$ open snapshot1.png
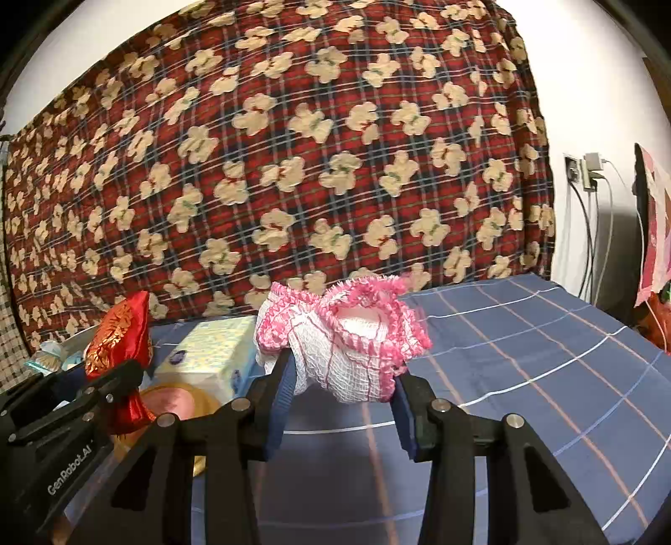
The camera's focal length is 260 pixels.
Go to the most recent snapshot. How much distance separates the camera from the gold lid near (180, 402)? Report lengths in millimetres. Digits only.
174
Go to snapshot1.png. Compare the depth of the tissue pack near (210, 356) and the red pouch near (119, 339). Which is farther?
tissue pack
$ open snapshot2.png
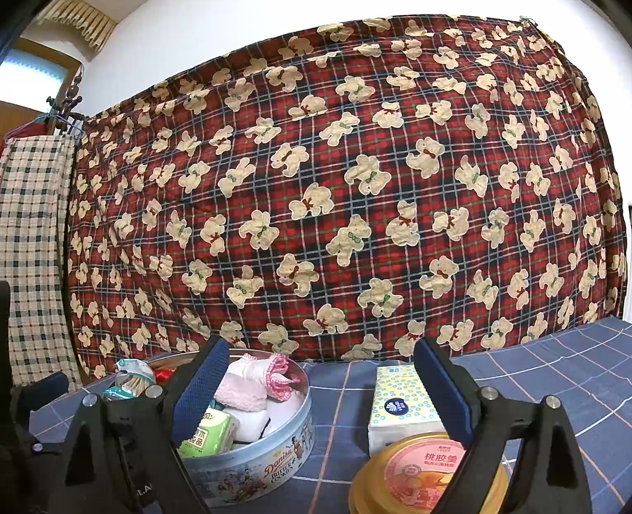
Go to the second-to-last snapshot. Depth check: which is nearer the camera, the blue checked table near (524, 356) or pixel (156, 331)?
blue checked table near (524, 356)
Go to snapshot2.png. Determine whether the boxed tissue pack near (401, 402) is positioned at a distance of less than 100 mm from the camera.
no
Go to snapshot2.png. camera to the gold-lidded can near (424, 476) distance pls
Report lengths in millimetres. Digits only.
110
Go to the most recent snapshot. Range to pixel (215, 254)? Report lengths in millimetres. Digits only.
454
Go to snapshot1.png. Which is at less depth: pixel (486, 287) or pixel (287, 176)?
pixel (287, 176)
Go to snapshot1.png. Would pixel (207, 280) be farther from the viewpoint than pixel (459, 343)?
yes
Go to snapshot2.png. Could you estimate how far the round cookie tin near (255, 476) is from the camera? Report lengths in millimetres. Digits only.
146
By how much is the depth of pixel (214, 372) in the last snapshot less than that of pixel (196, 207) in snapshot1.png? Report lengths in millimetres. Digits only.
287
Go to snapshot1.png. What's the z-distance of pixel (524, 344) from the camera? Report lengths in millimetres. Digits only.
265
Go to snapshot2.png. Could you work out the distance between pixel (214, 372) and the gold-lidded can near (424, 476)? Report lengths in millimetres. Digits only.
151
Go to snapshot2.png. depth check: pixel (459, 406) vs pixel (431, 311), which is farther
pixel (431, 311)
